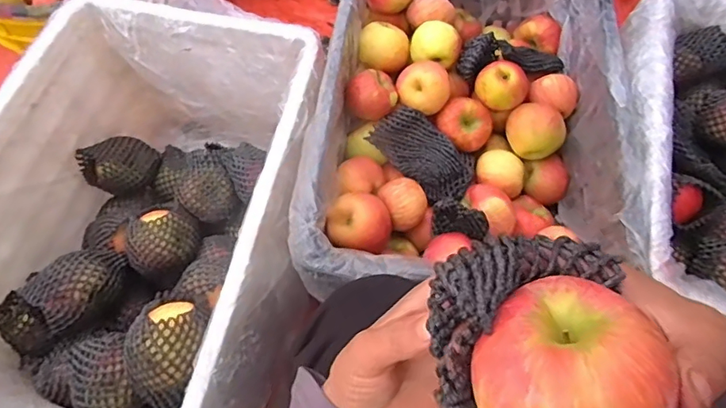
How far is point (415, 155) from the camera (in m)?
0.622
